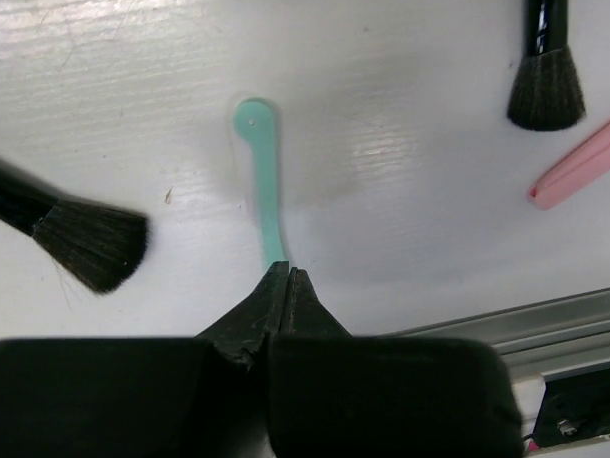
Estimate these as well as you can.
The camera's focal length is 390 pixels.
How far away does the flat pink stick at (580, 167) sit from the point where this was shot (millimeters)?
~175 mm
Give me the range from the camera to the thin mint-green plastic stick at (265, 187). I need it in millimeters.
~165 mm
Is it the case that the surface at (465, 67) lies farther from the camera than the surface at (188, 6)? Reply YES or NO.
YES
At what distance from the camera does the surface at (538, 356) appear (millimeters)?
~256 mm
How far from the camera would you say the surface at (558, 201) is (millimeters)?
~184 mm
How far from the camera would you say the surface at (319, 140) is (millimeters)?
~157 mm
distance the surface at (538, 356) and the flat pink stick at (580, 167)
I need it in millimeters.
~142 mm
